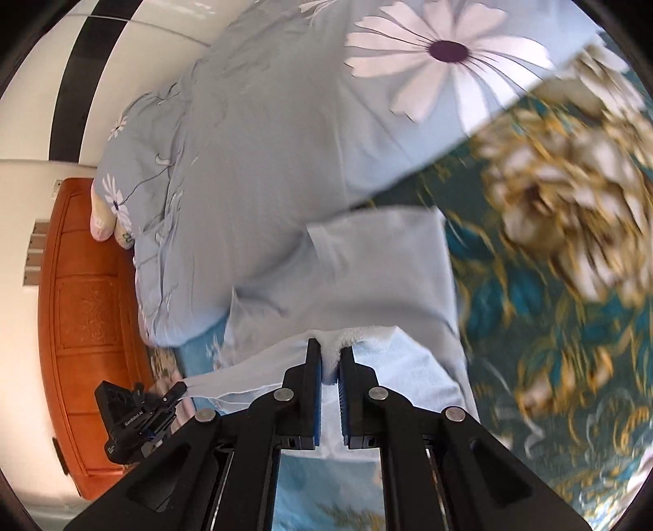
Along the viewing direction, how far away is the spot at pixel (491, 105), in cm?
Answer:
16.1
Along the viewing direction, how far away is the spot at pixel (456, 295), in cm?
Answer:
20.4
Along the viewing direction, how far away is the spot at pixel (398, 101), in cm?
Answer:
18.4
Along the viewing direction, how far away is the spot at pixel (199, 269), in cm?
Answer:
39.7
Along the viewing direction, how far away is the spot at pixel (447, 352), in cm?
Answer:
19.0
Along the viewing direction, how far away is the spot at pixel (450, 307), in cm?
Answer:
19.5
